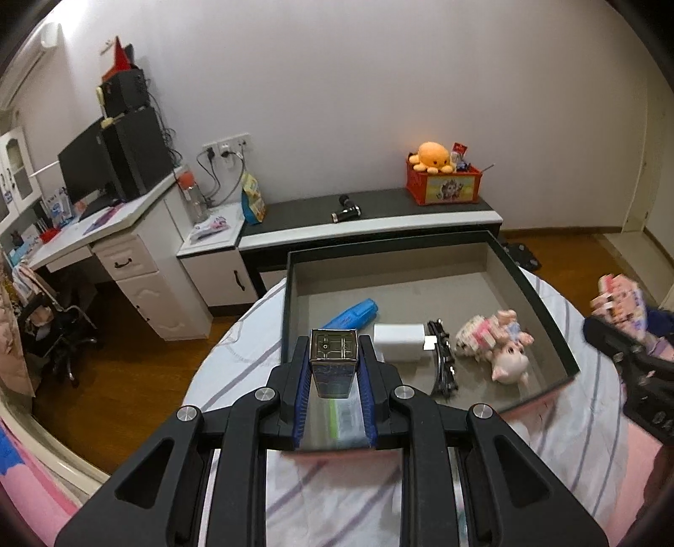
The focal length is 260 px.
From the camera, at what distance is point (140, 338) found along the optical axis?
1.211 metres

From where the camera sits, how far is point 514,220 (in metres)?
1.392

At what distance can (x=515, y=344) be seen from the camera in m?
0.203

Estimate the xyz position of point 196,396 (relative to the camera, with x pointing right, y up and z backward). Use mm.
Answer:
(-151, -135, -243)

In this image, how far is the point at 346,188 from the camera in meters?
1.249

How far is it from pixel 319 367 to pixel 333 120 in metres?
1.179

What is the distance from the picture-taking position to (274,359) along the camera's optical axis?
0.274m

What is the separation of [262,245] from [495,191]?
4.388 ft

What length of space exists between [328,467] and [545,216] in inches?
80.78

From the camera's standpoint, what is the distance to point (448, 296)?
0.308m

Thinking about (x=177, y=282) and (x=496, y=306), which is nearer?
(x=496, y=306)

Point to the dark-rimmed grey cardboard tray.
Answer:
[543, 303]

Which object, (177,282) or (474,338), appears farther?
(177,282)

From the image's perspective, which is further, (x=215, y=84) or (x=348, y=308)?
(x=215, y=84)

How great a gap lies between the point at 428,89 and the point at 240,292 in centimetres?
131.3

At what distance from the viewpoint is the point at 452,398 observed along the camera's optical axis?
0.692ft

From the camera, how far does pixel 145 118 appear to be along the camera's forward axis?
750 mm

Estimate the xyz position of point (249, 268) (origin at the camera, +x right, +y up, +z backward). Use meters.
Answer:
(-0.354, 0.037, -1.099)
